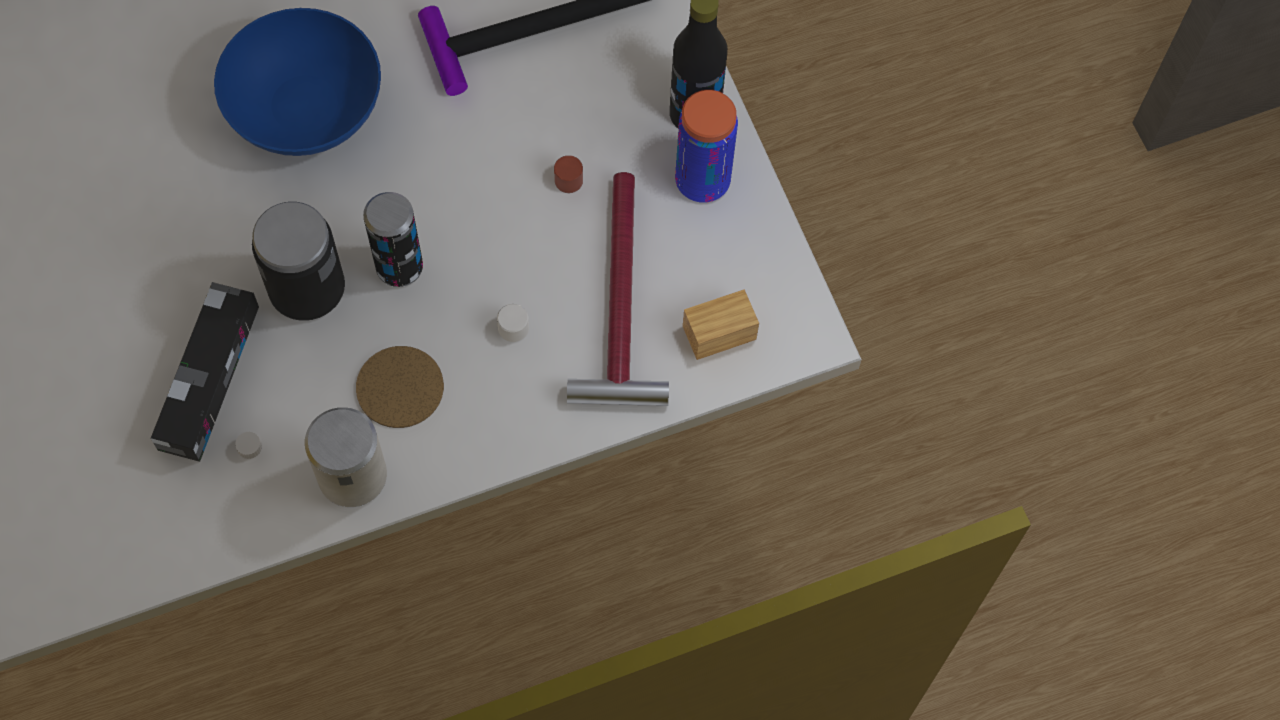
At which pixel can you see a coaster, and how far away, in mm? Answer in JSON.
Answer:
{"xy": [399, 386], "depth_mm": 2179}

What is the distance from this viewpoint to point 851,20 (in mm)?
3429

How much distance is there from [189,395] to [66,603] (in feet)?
0.821

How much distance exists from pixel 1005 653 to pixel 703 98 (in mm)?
1210

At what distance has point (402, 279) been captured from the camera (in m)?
2.209

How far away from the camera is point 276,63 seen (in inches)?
91.56

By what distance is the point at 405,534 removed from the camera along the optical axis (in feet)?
10.024

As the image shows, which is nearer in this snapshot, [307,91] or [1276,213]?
[307,91]

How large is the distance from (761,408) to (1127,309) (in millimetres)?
620

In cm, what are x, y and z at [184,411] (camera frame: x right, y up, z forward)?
(-48.4, -5.5, 212.5)

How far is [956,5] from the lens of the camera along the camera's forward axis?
11.302 feet

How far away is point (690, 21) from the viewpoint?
213.6cm

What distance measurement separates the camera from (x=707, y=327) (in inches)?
85.36

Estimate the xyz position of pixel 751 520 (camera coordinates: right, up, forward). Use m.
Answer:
(0.171, -0.247, 3.074)

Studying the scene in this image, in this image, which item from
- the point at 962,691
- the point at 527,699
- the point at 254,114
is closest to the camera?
the point at 527,699

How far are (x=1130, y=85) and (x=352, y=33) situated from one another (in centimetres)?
159.4

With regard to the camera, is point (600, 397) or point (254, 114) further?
point (254, 114)

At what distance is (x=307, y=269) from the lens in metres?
2.107
